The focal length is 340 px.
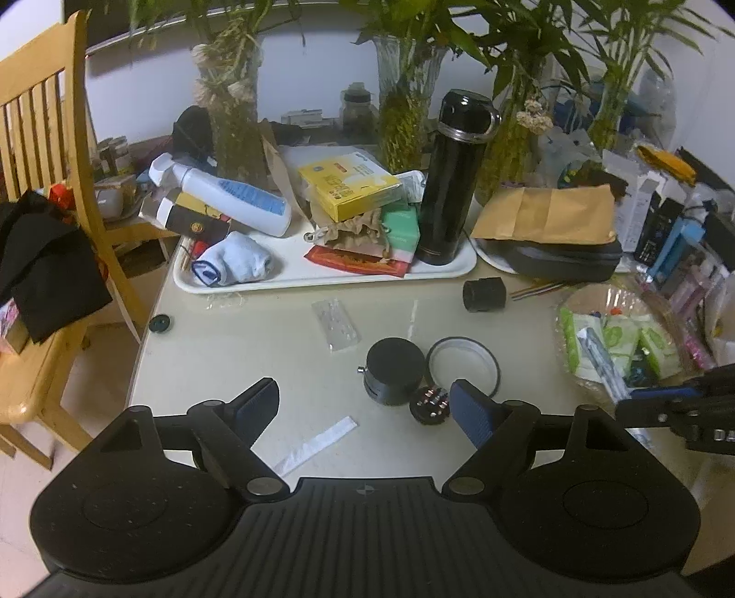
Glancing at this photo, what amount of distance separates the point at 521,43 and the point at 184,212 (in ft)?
1.877

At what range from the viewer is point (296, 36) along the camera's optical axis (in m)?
0.715

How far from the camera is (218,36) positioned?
0.220 m

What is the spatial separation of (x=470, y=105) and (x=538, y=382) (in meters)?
0.322

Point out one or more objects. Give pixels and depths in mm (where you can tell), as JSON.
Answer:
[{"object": "grey case", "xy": [564, 260], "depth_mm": 406}, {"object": "flat ring lid", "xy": [462, 363]}, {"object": "bar", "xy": [597, 363], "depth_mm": 187}, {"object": "black flask", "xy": [452, 179], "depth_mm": 384}, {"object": "black round container", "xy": [394, 370], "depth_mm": 311}, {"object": "wooden chair", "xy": [77, 130]}]

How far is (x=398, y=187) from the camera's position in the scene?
417 millimetres

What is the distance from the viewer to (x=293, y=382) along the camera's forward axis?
34.1 centimetres

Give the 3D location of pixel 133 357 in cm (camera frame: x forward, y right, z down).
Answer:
(83.3, -68.4, 15.0)

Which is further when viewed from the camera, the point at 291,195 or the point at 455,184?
the point at 291,195

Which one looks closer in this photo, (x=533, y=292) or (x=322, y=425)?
(x=322, y=425)

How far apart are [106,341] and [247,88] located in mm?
1006

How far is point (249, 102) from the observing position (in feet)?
1.372

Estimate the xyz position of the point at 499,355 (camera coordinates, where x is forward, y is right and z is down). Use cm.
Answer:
(38.2, 16.0, 5.8)

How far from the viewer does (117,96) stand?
707 millimetres

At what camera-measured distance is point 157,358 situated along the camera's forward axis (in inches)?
13.41

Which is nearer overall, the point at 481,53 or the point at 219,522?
the point at 219,522

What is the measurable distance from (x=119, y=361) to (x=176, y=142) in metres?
0.647

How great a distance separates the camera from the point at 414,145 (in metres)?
0.463
